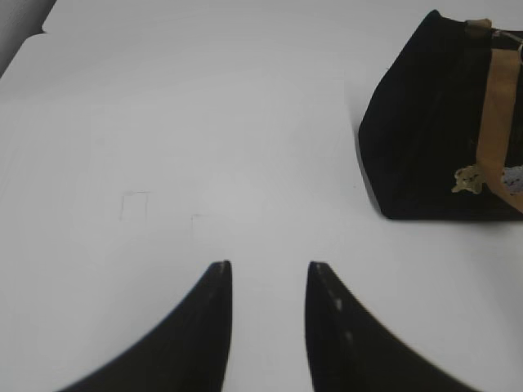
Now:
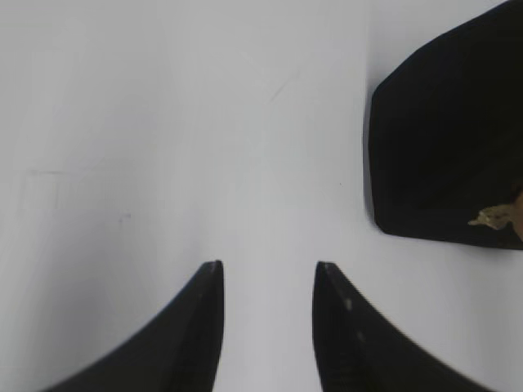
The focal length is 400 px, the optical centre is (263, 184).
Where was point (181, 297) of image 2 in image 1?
on the gripper
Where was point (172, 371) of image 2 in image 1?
on the gripper
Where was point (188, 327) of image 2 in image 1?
on the gripper
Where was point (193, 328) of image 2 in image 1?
on the gripper
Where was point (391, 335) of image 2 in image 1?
on the gripper
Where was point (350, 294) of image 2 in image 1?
on the gripper
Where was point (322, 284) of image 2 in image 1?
on the gripper
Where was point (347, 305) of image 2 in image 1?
on the gripper
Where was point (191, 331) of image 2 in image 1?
on the gripper
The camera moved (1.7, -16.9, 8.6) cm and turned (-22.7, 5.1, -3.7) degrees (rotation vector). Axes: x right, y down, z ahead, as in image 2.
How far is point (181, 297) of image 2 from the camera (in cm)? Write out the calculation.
Match in image 1: it moves with the camera, so can't triangulate
Depth by eye: about 9.3 cm
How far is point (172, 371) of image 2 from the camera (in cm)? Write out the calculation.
Match in image 1: it moves with the camera, so can't triangulate
Depth by eye: about 6.6 cm
